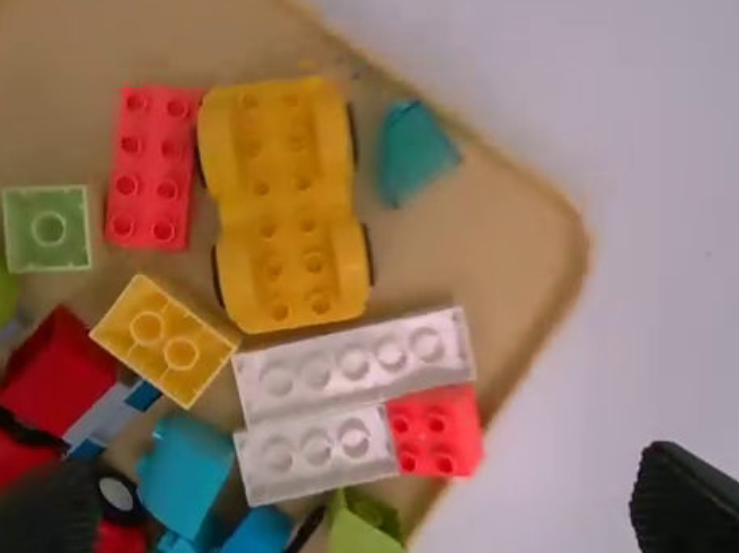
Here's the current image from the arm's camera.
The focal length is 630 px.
Prompt: Scanning the image like a line of Arabic text, which would you come to first, the yellow wheeled chassis or the small yellow brick at pixel 167,340?
a) the yellow wheeled chassis b) the small yellow brick
Response: a

Prompt: If the camera were level and pointing due north, would the red brick at pixel 152,167 be toward the west or east?
a) east b) west
Response: b

Prompt: If you crop this photo from the top edge downward, is the small yellow brick at pixel 167,340 the last of the two to be cut away, compared with the yellow wheeled chassis?
a) no b) yes
Response: b

Prompt: If the yellow wheeled chassis is struck on the side facing away from the small yellow brick at pixel 167,340, which way does it get knocked from the camera's view, right or left?
a) right b) left
Response: b

